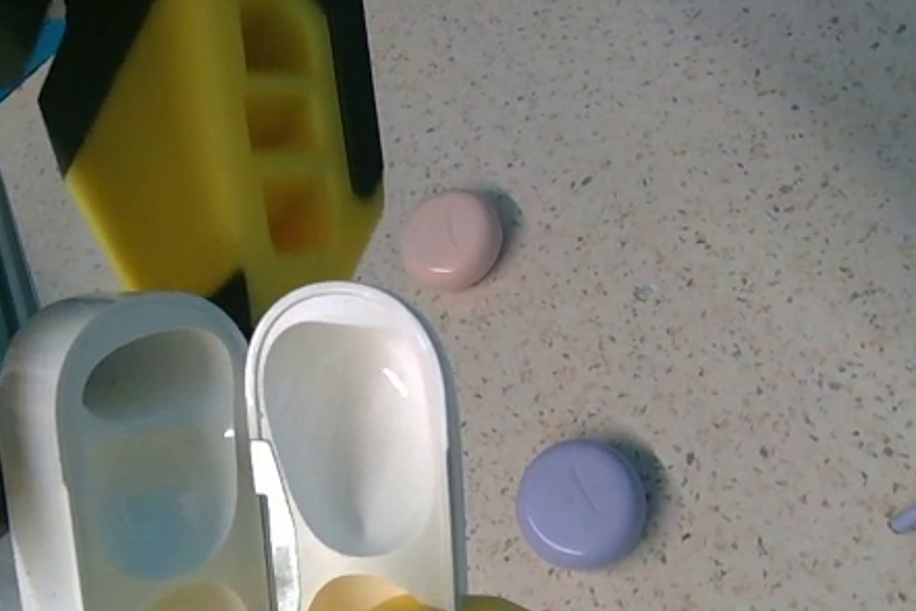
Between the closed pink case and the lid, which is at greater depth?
the closed pink case

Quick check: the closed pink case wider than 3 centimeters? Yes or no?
yes

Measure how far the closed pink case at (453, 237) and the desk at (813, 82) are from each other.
16.7 centimeters

